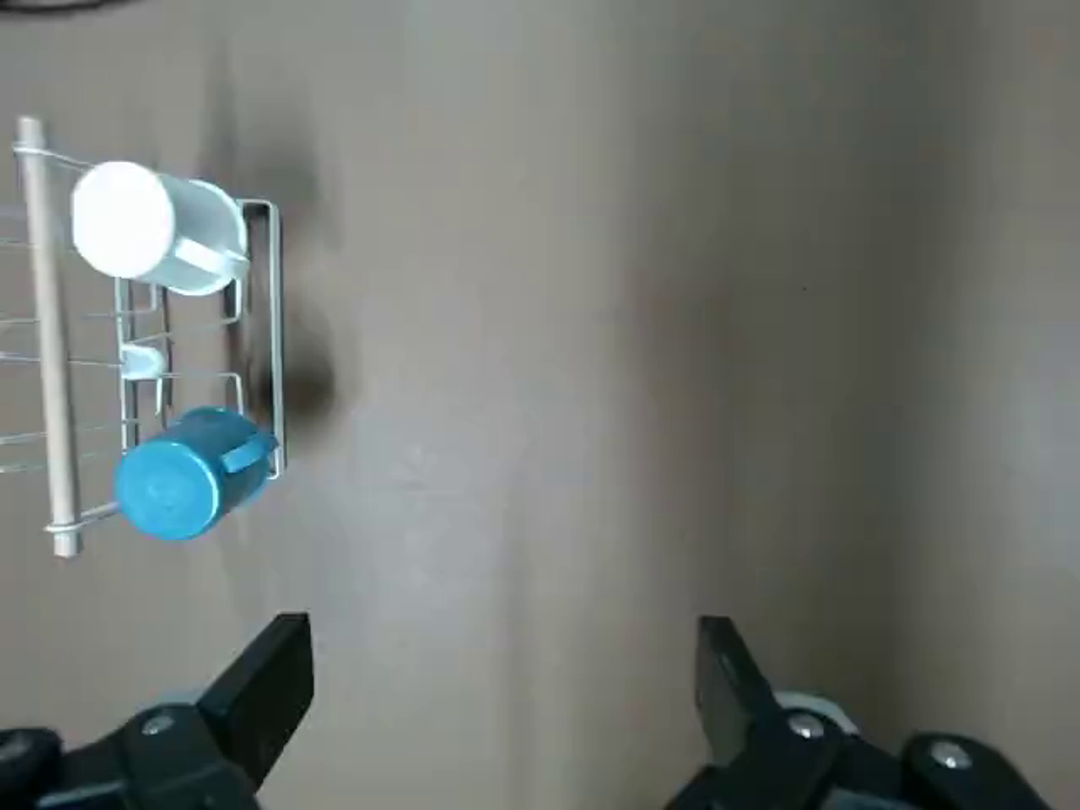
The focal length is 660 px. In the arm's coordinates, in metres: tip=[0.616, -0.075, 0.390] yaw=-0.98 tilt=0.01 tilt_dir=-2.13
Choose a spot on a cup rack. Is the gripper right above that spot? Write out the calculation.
Cup rack: at (140, 361)
Going straight down, the gripper lands at: (539, 412)
Offset right in the picture ~ -0.234 m
Offset up in the picture ~ 0.053 m
Picture right, in the arm's axes = (cos(yaw), sin(yaw)) = (cos(-0.98), sin(-0.98)) = (0.557, -0.830)
Picture up, in the arm's axes = (-sin(yaw), cos(yaw)) = (0.830, 0.557)
Move = offset right * picture right + offset up * picture up = -0.234 * (0.557, -0.830) + 0.053 * (0.830, 0.557) = (-0.086, 0.224) m
Goal = tip + move = (0.616, -0.075) + (-0.086, 0.224) = (0.530, 0.149) m
Length of the move = sqrt((-0.086)**2 + 0.224**2) = 0.240 m
Lined up (within 0.02 m)? 0.240 >= 0.02, so no
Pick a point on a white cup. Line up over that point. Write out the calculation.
White cup: at (147, 226)
Going straight down, the gripper lands at: (539, 412)
Offset right in the picture ~ -0.219 m
Offset up in the picture ~ 0.129 m
Picture right, in the arm's axes = (cos(yaw), sin(yaw)) = (cos(-0.98), sin(-0.98)) = (0.557, -0.830)
Picture up, in the arm's axes = (-sin(yaw), cos(yaw)) = (0.830, 0.557)
Move = offset right * picture right + offset up * picture up = -0.219 * (0.557, -0.830) + 0.129 * (0.830, 0.557) = (-0.015, 0.254) m
Goal = tip + move = (0.616, -0.075) + (-0.015, 0.254) = (0.601, 0.179) m
Length of the move = sqrt((-0.015)**2 + 0.254**2) = 0.254 m
Already lined up (within 0.02 m)? 0.254 >= 0.02, so no
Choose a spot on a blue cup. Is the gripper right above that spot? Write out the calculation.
Blue cup: at (205, 464)
Going straight down, the gripper lands at: (539, 412)
Offset right in the picture ~ -0.198 m
Offset up in the picture ~ -0.009 m
Picture right, in the arm's axes = (cos(yaw), sin(yaw)) = (cos(-0.98), sin(-0.98)) = (0.557, -0.830)
Picture up, in the arm's axes = (-sin(yaw), cos(yaw)) = (0.830, 0.557)
Move = offset right * picture right + offset up * picture up = -0.198 * (0.557, -0.830) + (-0.009) * (0.830, 0.557) = (-0.118, 0.159) m
Goal = tip + move = (0.616, -0.075) + (-0.118, 0.159) = (0.498, 0.084) m
Length of the move = sqrt((-0.118)**2 + 0.159**2) = 0.198 m
Lined up (within 0.02 m)? 0.198 >= 0.02, so no
